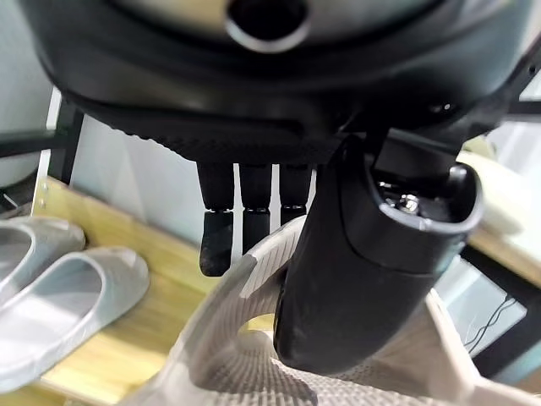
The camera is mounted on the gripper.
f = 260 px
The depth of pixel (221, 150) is 8.3 centimeters.
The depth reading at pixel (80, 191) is 41.5 centimeters.
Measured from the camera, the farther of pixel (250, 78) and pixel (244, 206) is pixel (244, 206).
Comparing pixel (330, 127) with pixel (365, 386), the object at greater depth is pixel (365, 386).
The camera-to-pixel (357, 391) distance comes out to 7.5 centimeters.
